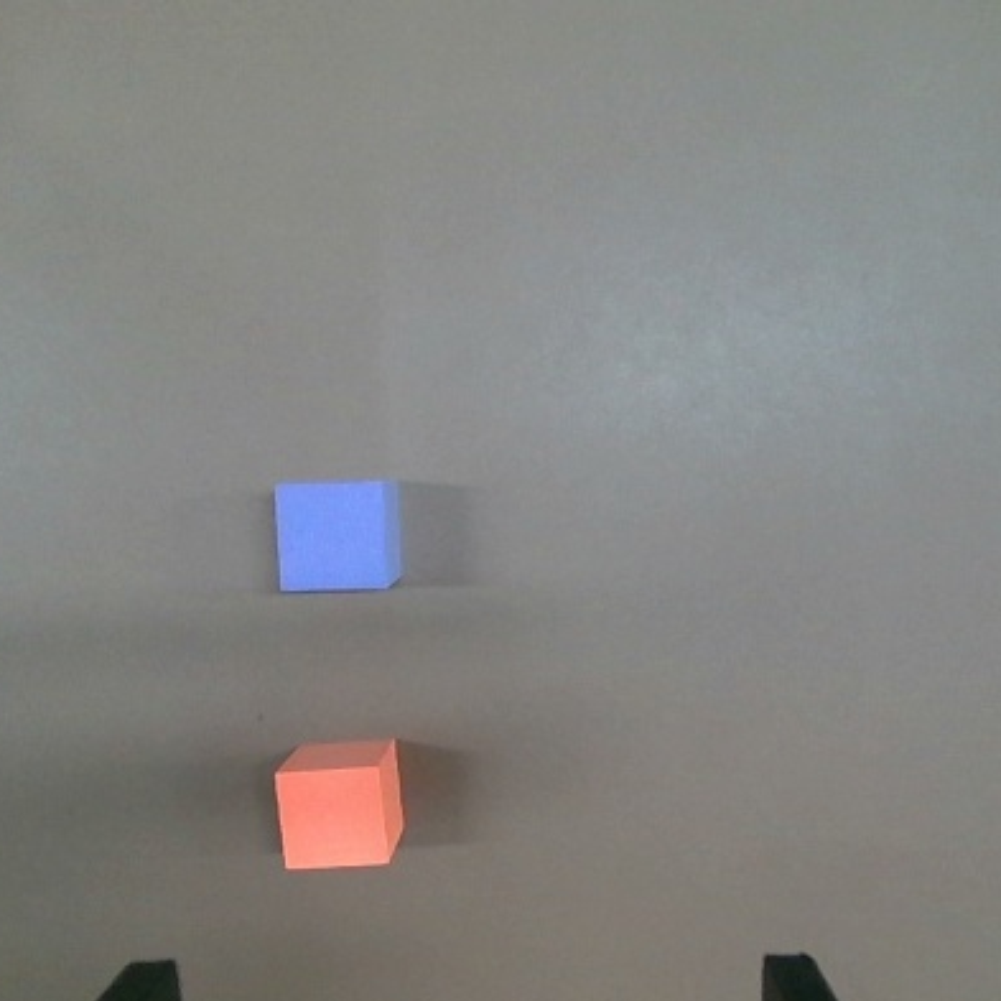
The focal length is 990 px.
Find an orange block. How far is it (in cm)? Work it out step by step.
Pixel: (337, 788)
Edges: (335, 745), (343, 867)
Apparent span = √((343 − 335)² + (867 − 745)²) = 122 px
Real span ≈ 7.3 cm
Depth = focal length × real span / apparent span = 990 × 7.3 / 122 = 59.2 cm
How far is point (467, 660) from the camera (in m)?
0.618
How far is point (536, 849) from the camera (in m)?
0.638
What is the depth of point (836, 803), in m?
0.628
